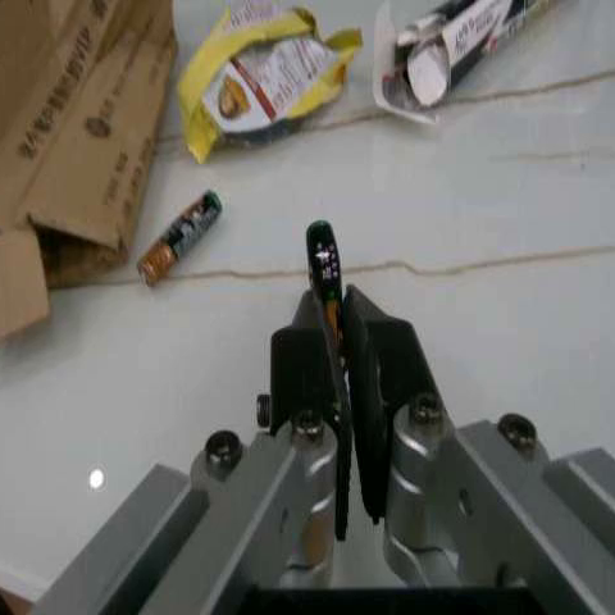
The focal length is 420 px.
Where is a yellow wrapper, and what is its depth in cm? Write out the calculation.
Location: (260, 69)
Endpoints: (192, 58), (313, 111)
Apparent size = √((313 − 192)² + (111 − 58)²) = 132 px
Real size ≈ 6.4 cm
Depth = focal length × real size ÷ apparent size = 420 × 6.4 ÷ 132 = 20.4 cm
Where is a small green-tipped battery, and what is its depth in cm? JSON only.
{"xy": [324, 270], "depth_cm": 13.8}
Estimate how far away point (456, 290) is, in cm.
14.5
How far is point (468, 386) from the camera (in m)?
0.124
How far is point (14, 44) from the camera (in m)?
0.199
